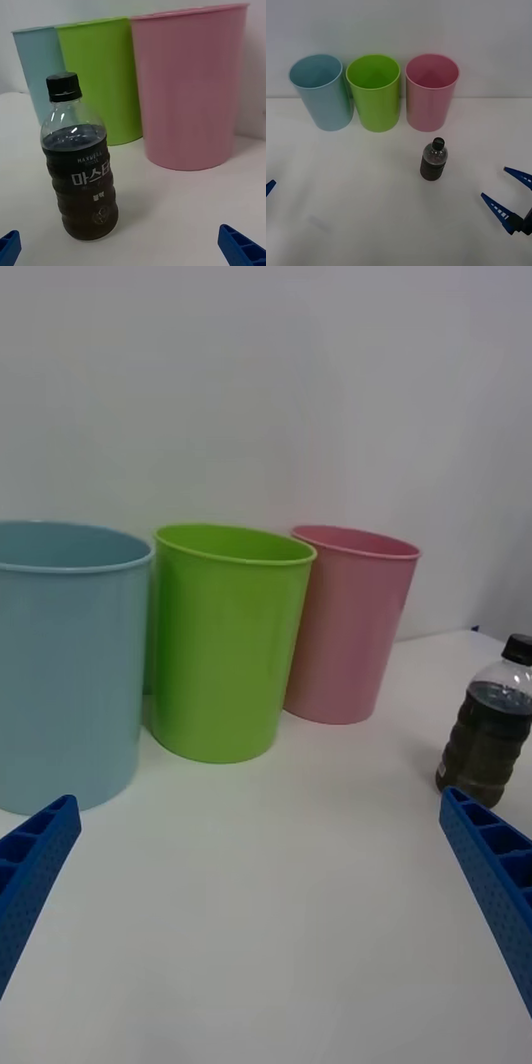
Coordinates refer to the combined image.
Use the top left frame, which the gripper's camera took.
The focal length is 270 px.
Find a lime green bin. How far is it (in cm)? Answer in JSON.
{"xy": [101, 79], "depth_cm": 47.1}
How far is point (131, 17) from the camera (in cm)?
37.4
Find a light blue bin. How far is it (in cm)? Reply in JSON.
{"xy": [37, 72], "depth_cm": 58.5}
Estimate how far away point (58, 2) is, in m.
0.678
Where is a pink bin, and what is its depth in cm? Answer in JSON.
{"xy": [192, 86], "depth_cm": 35.8}
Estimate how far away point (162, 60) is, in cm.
35.5
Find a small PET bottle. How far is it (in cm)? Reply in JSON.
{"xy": [80, 157], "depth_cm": 25.8}
